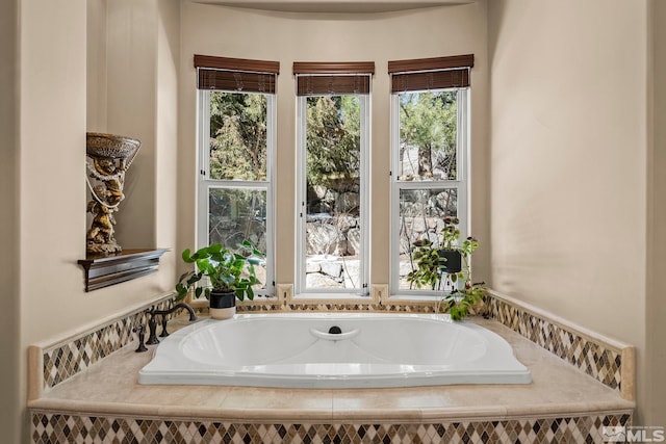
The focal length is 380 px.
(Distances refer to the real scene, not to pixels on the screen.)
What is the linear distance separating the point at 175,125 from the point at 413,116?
1570mm

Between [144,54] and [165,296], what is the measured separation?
142 cm

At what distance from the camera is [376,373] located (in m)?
1.41

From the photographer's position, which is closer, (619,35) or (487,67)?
(619,35)

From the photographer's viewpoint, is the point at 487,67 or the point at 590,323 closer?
the point at 590,323

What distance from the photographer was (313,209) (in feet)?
8.73

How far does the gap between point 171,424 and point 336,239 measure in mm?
1606

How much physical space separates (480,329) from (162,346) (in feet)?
5.22

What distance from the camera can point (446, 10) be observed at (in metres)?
2.53

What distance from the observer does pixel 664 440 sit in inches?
50.6

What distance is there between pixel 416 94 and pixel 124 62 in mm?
1823

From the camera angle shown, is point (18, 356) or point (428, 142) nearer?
point (18, 356)

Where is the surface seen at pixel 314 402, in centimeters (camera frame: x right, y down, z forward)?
(-6, 61, 129)

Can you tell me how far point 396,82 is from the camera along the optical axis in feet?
8.48

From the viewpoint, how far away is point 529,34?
2008mm

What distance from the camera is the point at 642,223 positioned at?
129 cm

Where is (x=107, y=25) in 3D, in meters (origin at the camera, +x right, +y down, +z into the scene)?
(-1.31, -1.15, 2.24)

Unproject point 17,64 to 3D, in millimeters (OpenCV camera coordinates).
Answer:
(-1048, -521, 1273)

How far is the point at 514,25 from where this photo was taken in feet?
7.11

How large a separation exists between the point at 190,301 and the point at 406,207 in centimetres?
155

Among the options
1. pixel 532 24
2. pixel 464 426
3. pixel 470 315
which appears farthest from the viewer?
pixel 470 315

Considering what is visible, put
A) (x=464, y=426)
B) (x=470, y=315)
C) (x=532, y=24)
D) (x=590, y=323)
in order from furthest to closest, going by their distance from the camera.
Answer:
(x=470, y=315) > (x=532, y=24) > (x=590, y=323) > (x=464, y=426)

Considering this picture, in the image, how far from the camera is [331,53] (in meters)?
2.58
